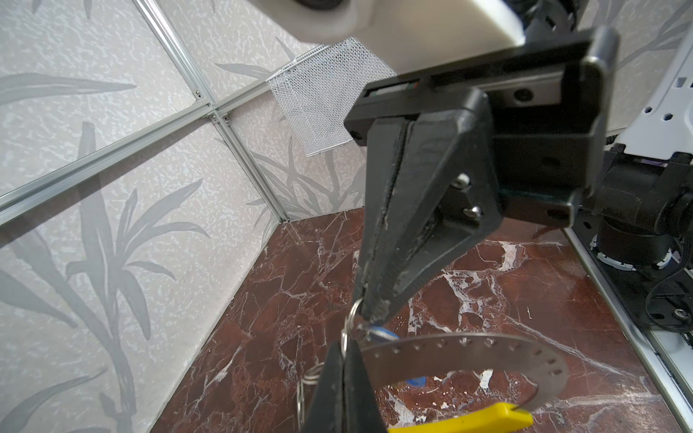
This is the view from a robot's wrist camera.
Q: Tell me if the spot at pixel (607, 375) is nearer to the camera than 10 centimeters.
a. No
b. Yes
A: a.
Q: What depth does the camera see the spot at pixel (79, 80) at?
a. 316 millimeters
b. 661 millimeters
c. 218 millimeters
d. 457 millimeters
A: d.
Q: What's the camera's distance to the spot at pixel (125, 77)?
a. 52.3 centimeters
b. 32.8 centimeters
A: a.
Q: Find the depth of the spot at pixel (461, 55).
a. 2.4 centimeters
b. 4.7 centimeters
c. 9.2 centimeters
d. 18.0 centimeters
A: c.
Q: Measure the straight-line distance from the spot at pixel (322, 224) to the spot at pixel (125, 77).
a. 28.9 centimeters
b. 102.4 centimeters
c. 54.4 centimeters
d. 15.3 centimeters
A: c.
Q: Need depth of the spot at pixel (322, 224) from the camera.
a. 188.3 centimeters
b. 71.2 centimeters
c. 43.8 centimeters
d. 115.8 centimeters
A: b.
